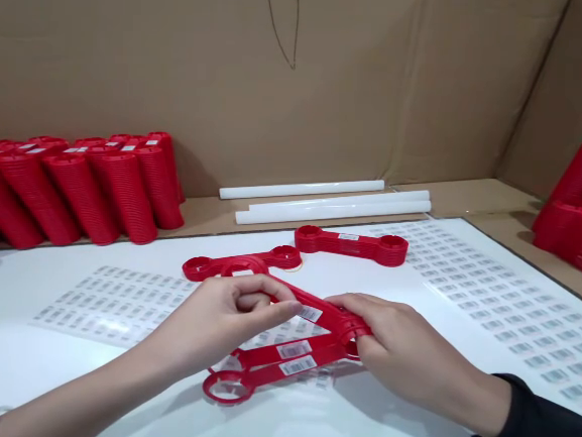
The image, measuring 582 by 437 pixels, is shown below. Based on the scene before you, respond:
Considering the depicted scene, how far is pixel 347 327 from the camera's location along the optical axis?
0.818 ft

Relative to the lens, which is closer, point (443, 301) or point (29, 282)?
point (443, 301)

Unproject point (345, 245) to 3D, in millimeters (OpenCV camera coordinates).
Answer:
(73, 48, 443)

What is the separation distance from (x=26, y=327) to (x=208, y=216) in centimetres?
32.1

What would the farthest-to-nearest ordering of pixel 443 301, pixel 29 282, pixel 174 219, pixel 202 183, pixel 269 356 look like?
pixel 202 183
pixel 174 219
pixel 29 282
pixel 443 301
pixel 269 356

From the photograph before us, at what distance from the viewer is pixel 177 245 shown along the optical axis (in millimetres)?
484

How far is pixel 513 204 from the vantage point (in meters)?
0.585

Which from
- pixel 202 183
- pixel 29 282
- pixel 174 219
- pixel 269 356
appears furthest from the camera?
pixel 202 183

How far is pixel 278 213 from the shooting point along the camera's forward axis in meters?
0.534

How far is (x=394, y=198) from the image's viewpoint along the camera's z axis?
570mm

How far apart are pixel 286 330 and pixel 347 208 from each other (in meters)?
0.297

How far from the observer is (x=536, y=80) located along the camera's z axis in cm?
57.4

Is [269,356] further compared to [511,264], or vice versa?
[511,264]

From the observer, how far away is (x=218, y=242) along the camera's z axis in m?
0.486

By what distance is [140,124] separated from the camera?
0.538 m

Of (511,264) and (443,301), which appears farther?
(511,264)

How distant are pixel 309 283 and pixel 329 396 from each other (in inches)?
6.12

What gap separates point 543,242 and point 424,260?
17.0 centimetres

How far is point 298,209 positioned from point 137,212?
24.7cm

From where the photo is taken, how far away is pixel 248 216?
1.724 ft

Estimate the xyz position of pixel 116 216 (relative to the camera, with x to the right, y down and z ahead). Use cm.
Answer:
(-26.0, -0.4, 48.0)

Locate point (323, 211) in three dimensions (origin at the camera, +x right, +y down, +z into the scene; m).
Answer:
(0.054, -0.015, 0.540)

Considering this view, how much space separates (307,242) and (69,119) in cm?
47.6
